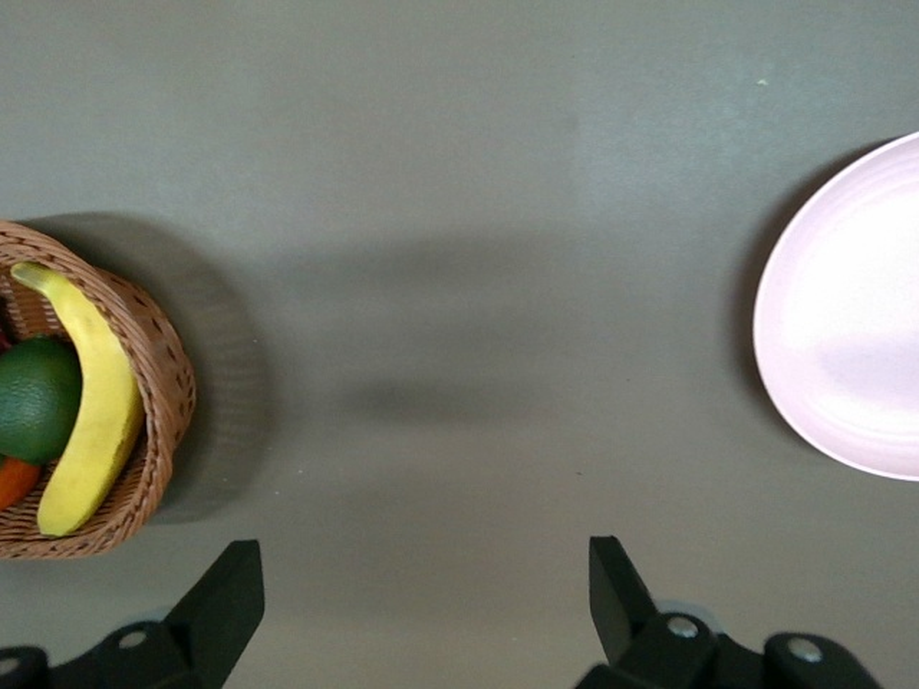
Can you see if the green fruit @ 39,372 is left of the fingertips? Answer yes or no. yes
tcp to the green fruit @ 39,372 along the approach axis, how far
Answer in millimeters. 212 mm.
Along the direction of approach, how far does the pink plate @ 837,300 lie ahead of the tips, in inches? 6.3 in.
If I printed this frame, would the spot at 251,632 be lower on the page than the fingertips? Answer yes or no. Yes.
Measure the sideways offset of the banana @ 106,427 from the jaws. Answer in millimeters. Best guess: 229 mm left.
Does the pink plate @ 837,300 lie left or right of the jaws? Right!
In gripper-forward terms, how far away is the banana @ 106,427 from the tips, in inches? Something like 8.4 in.
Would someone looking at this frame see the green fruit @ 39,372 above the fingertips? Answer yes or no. Yes.
